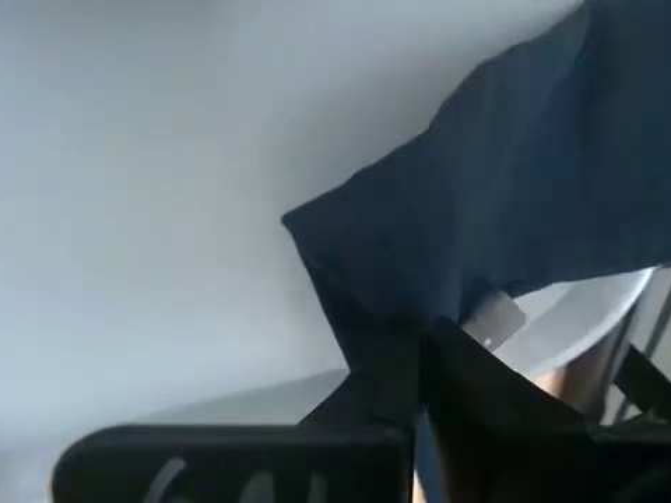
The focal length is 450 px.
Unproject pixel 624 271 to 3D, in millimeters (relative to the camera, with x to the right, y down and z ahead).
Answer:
(132, 9, 196)

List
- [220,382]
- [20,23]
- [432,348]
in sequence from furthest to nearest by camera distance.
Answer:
[220,382]
[20,23]
[432,348]

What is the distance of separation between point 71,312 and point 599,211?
0.208 m

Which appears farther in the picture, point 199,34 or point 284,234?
point 284,234

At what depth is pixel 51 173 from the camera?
0.144 metres

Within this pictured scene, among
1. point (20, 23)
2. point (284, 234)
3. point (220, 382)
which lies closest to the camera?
point (20, 23)

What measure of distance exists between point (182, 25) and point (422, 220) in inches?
3.42

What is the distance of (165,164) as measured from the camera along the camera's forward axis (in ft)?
0.493

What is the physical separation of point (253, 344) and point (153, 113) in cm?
10.0

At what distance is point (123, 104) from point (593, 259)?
18.8 cm

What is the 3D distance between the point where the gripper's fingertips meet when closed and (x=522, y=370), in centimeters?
15.2

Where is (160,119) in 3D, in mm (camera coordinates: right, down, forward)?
(-53, -40, 143)

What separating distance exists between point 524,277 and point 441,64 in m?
0.094

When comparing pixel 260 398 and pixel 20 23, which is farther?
pixel 260 398

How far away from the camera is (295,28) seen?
139 mm

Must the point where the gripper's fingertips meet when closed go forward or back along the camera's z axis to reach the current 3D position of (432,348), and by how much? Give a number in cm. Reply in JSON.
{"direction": "back", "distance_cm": 2.1}

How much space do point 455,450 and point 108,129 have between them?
0.428 ft

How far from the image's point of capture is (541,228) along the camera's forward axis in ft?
0.595

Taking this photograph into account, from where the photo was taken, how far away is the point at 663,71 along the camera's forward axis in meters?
0.161

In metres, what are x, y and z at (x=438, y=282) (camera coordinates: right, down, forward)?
(0.029, 0.009, 0.125)

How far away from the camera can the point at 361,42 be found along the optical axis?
14.5 cm

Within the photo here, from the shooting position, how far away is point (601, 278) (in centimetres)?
21.8

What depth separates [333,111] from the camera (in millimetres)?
154

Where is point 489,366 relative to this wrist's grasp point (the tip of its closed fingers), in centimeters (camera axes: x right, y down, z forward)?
(0.6, 0.1, -3.3)

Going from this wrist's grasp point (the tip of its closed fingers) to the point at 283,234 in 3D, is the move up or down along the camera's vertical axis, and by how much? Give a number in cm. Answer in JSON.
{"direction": "up", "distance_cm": 2.6}

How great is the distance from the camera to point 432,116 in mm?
161

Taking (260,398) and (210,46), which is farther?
(260,398)
